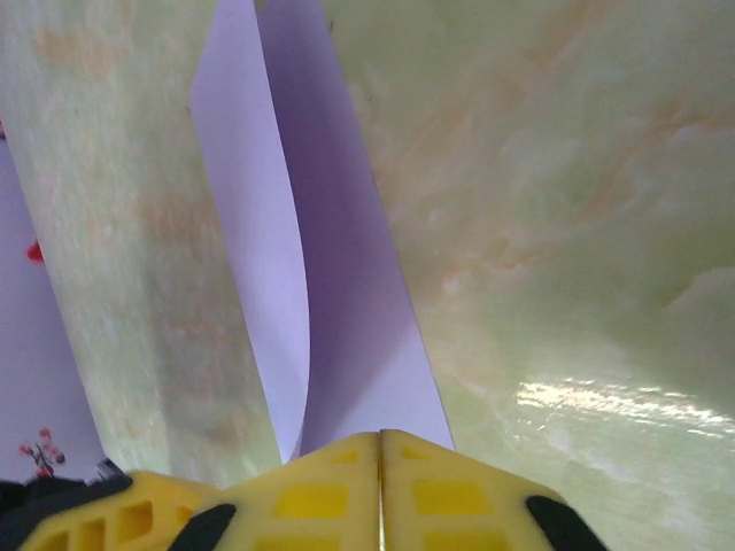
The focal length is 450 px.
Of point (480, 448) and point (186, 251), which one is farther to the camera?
point (186, 251)

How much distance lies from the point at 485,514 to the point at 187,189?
223mm

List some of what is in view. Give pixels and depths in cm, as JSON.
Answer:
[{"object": "paper", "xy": [343, 310], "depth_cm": 16.9}]

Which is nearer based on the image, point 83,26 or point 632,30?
point 632,30

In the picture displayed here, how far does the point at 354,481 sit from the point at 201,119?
19.2 centimetres

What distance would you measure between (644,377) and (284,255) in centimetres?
13.5

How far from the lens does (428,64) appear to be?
120 mm

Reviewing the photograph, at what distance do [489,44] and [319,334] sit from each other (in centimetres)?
12.1

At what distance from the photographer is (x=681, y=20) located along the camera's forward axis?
82 millimetres

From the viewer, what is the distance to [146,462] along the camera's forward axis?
44.7cm

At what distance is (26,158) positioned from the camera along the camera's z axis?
19.29 inches

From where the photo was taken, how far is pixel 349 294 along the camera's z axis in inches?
6.47

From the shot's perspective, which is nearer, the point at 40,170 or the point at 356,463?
the point at 356,463

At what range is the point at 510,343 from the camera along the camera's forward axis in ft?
0.404

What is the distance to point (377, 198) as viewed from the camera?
144 millimetres

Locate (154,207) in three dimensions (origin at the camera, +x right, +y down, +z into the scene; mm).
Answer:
(-133, -42, 273)

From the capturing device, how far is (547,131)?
103 millimetres

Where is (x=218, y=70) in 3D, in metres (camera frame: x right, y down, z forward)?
(-0.065, -0.088, 0.190)
